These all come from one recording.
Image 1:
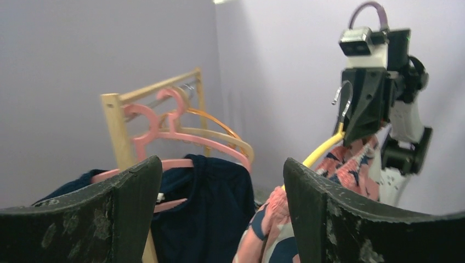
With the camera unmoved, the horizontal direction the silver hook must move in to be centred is left.
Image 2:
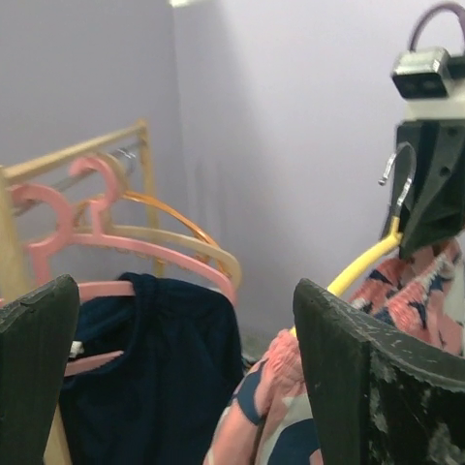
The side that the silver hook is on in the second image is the right.
